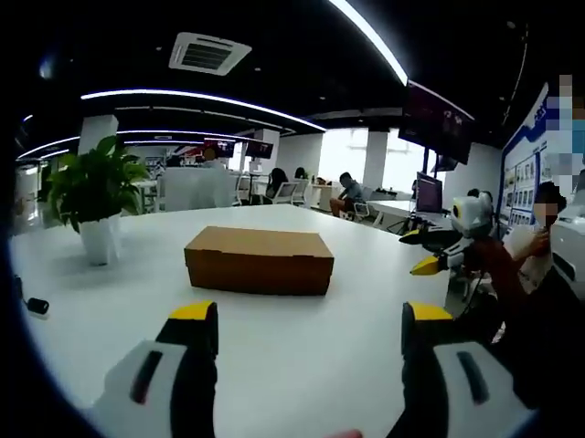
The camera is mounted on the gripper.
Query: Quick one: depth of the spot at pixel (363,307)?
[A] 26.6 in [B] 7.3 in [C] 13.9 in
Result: C
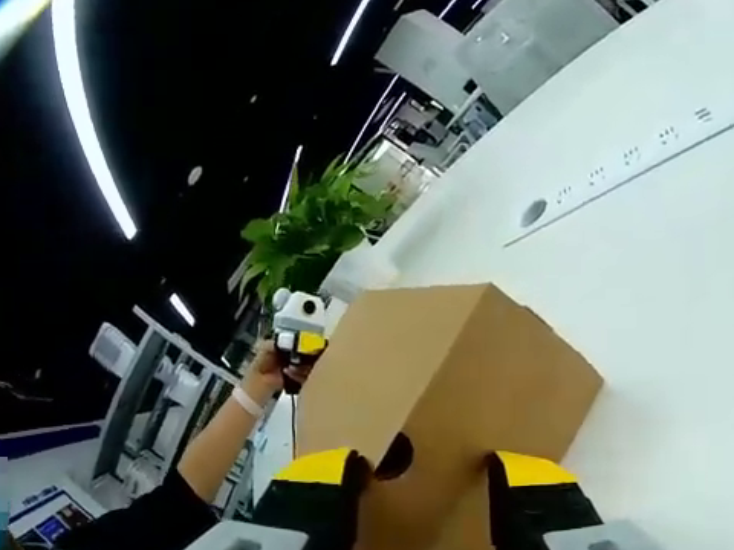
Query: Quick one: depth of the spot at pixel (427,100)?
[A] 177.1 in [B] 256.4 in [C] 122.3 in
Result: A
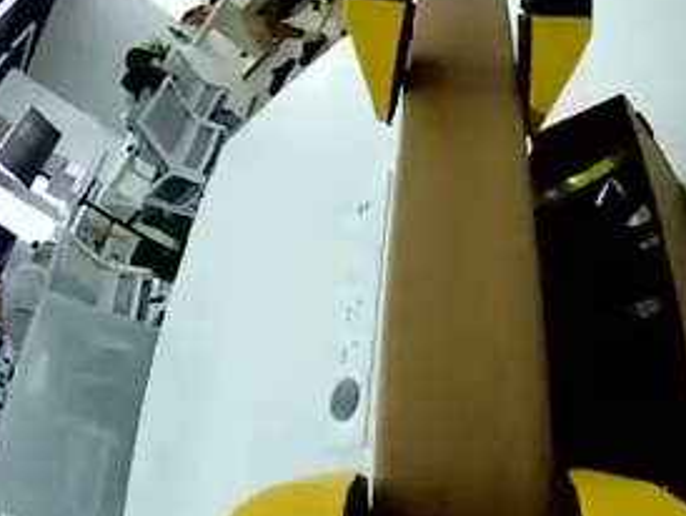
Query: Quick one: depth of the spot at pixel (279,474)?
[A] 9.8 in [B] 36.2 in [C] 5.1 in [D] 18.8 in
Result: D
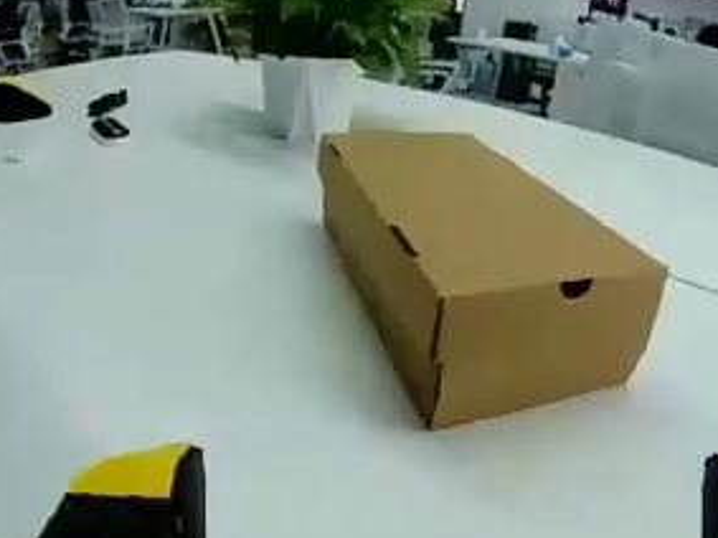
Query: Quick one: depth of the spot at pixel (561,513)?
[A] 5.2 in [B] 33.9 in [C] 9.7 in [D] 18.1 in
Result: C
